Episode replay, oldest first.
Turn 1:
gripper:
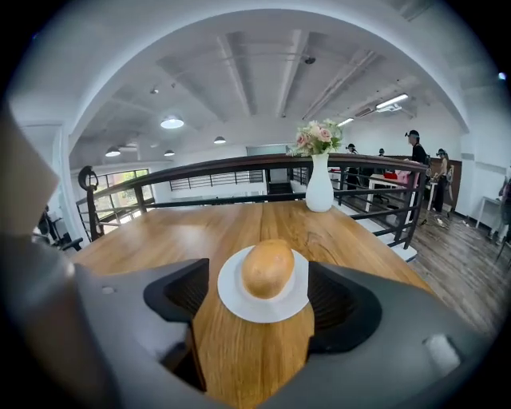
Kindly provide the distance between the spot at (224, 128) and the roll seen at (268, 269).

About 602 cm

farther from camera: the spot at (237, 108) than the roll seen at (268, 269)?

Yes

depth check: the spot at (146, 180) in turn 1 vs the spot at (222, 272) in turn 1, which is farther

The spot at (146, 180) in turn 1

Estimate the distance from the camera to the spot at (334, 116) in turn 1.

About 376 cm

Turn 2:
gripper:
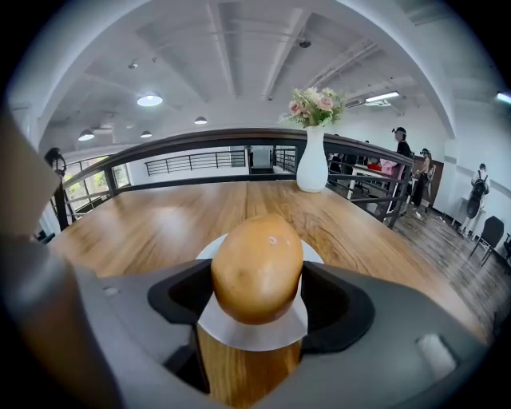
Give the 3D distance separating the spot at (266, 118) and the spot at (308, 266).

About 568 cm

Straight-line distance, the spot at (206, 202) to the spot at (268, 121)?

About 547 cm

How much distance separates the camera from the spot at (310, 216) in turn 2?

About 24 cm

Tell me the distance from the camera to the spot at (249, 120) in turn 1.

About 477 cm

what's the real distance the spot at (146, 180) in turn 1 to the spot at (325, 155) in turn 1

About 107 cm

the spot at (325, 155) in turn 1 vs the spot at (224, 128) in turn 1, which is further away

The spot at (224, 128) in turn 1

